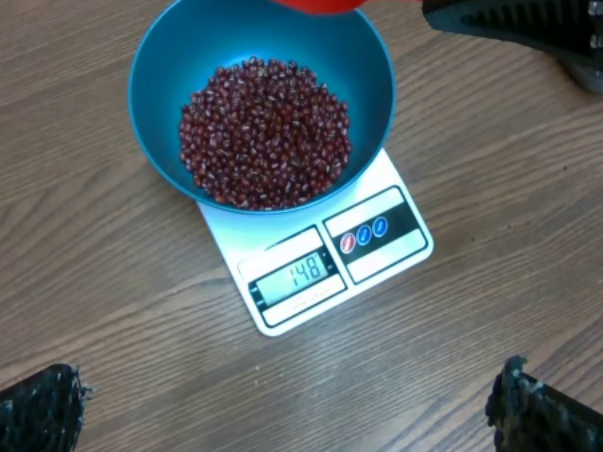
**Where does the blue bowl located at (215, 30) sit, left or right, with respect to the gripper? Return JSON.**
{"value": "left"}

**lateral delta fingertips to the small white rectangular scale located at (310, 255)
[cm] Return JSON. Count right as positive.**
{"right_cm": 1.4}

**So how far away from us is the small white rectangular scale located at (310, 255) in this picture? [cm] Return JSON.**
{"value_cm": 33.4}

**Still short of the blue bowl located at (215, 30) after the jaws advance 10 centimeters straight ahead? Return JSON.**
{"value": true}

**From what the wrist cam shows, up or down to be dead-on the blue bowl located at (215, 30)? Return JSON.**
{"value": "up"}

